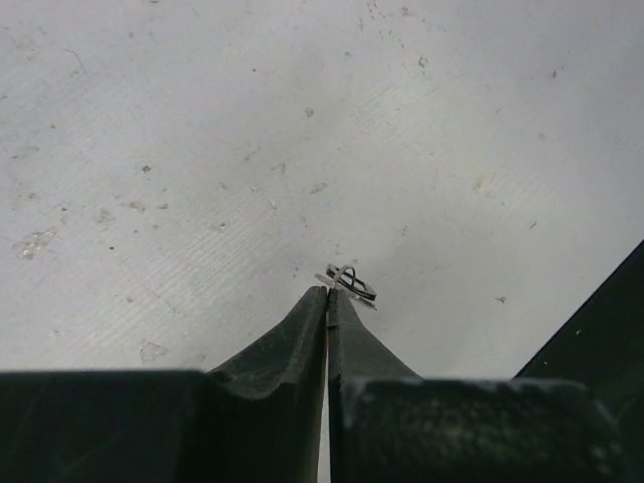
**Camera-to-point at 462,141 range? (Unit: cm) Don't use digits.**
Twenty-six centimetres

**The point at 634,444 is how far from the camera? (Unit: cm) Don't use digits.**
Twenty-five centimetres

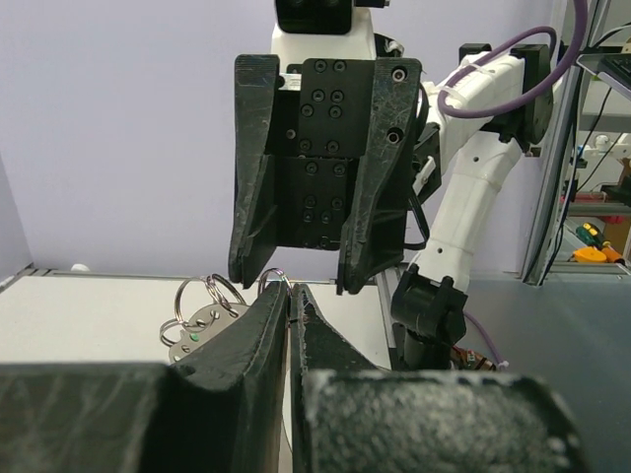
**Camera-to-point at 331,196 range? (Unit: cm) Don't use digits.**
Twenty-two centimetres

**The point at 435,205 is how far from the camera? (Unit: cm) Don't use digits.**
Eighty-one centimetres

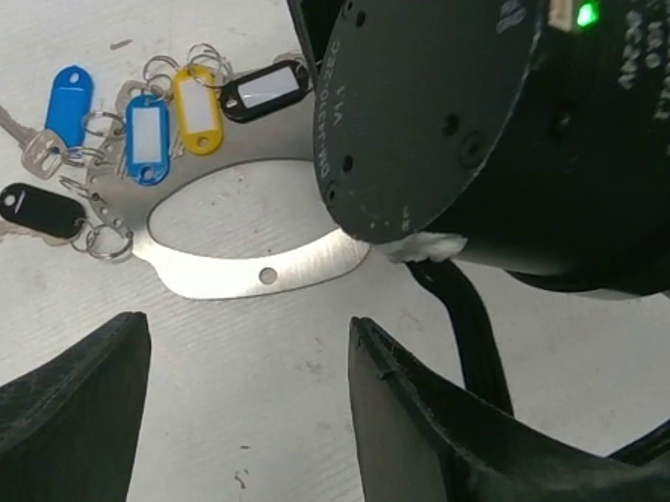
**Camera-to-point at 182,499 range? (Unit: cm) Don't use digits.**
Thirty-two centimetres

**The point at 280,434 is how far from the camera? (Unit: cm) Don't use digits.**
Thirty-two centimetres

